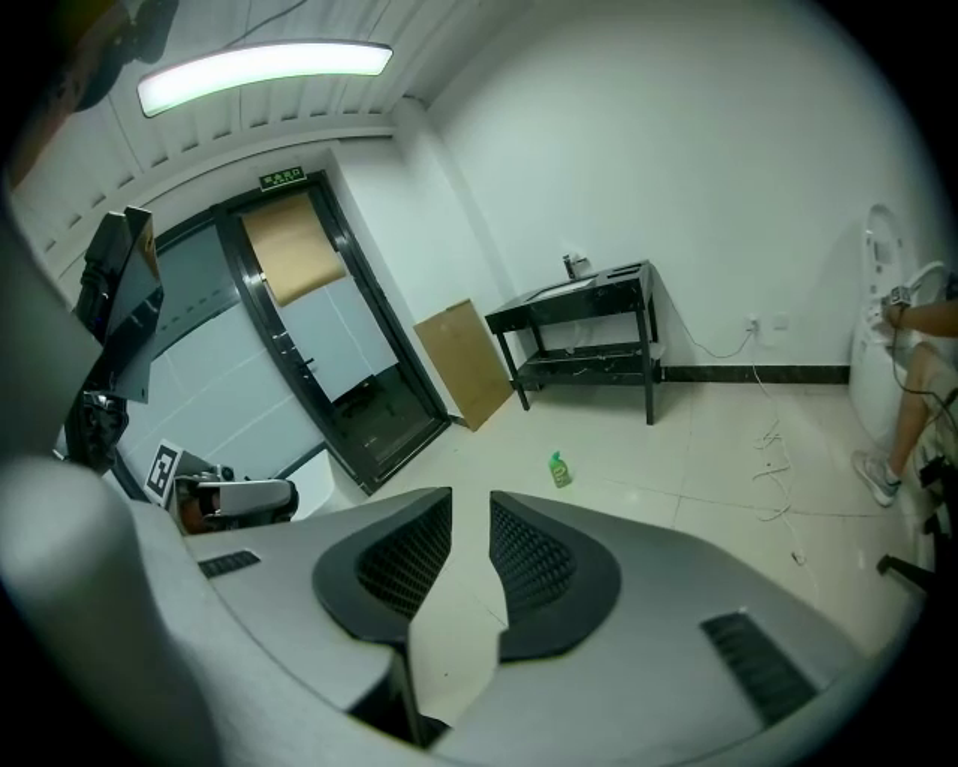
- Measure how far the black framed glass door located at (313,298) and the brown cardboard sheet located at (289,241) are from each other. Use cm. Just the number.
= 49.7
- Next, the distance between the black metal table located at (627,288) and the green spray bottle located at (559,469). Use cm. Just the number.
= 88.8
